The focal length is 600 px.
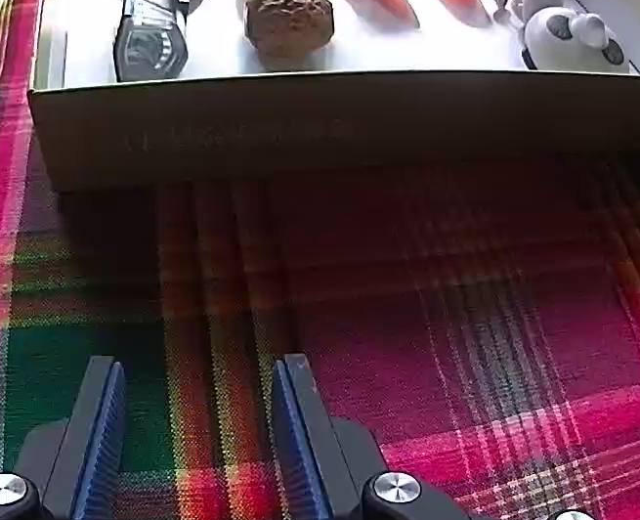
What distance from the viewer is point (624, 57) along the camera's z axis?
0.681 ft

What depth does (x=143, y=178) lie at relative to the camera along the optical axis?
0.154 m

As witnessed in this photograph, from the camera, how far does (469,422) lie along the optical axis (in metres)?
0.135

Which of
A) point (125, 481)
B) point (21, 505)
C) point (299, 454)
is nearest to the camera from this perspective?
point (21, 505)

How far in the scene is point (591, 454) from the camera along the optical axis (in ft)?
0.439

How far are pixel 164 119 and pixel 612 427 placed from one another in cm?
13.7

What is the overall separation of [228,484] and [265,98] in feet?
0.290

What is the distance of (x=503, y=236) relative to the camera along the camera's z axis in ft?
0.552

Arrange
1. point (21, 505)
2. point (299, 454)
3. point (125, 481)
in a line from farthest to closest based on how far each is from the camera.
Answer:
point (125, 481) > point (299, 454) > point (21, 505)

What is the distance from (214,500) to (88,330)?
49 millimetres

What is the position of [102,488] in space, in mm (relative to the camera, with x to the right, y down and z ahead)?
(-32, 36, 85)

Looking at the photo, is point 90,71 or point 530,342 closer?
point 530,342

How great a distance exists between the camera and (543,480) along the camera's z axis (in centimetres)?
12.9

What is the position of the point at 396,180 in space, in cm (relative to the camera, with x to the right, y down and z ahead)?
(2.2, -2.3, 17.3)

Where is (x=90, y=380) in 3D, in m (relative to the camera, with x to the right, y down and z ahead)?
(-0.040, 0.022, 0.101)

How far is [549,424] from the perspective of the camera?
137mm

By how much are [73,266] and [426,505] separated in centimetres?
10.2

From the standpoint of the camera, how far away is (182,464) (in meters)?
0.119

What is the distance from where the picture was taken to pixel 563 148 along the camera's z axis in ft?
0.617

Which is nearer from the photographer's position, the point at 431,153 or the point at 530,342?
the point at 530,342

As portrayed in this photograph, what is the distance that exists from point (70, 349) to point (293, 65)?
12.0 cm

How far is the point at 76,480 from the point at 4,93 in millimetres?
145

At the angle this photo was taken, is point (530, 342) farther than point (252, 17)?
No
